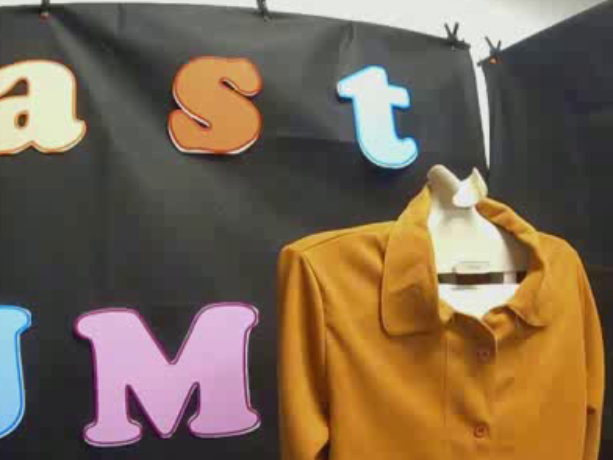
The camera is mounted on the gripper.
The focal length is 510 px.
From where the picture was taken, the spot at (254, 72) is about 112.1 centimetres away.
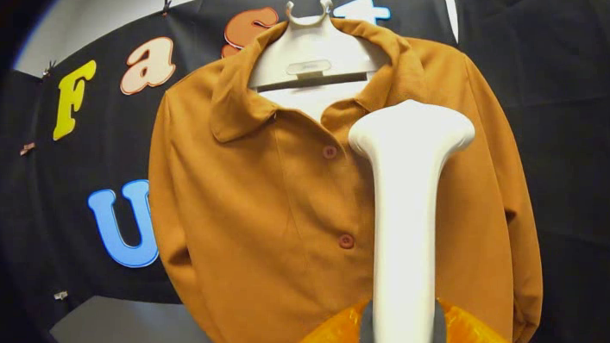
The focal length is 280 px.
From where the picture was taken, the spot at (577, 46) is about 35.7 centimetres away.
